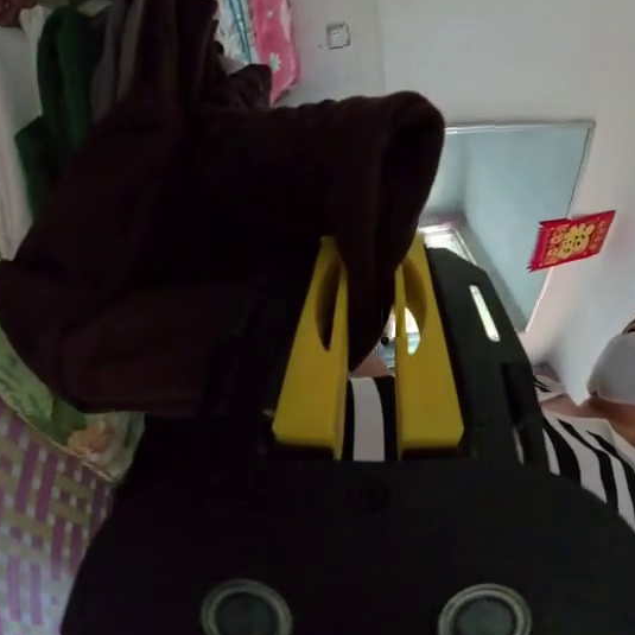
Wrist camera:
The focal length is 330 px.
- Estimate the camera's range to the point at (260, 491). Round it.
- Estimated at 6 cm.
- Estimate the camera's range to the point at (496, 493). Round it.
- Estimated at 5 cm.
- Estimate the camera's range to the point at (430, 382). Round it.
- Estimated at 8 cm.
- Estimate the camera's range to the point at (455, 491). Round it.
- Estimated at 5 cm.
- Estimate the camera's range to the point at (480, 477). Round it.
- Estimated at 5 cm.
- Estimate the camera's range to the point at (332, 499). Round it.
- Estimated at 6 cm.
